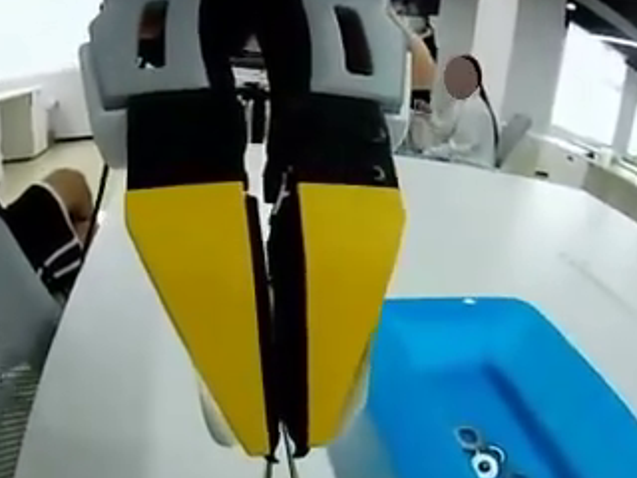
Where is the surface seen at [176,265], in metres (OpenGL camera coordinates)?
(-0.023, -0.004, -0.066)

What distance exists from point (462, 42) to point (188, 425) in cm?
510.5

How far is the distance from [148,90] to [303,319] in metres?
0.054

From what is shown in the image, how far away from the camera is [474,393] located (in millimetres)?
236

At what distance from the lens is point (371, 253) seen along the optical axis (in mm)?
74

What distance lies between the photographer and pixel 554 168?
10.289ft

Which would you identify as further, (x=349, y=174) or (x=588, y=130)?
(x=588, y=130)

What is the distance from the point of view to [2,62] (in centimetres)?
335.6

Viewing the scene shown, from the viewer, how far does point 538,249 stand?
1.676 feet

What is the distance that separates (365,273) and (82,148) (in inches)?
177.88

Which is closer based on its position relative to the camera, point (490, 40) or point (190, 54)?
point (190, 54)

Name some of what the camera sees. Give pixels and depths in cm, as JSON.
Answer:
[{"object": "box", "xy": [444, 353], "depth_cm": 24.7}]

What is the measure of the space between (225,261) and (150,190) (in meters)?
0.019

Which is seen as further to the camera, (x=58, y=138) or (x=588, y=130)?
(x=588, y=130)

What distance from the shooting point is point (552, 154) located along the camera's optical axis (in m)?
3.175

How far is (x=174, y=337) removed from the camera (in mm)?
250

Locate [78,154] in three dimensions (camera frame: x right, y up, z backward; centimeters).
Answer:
(-226.6, 90.7, -354.7)

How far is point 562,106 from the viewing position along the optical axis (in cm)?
432.2
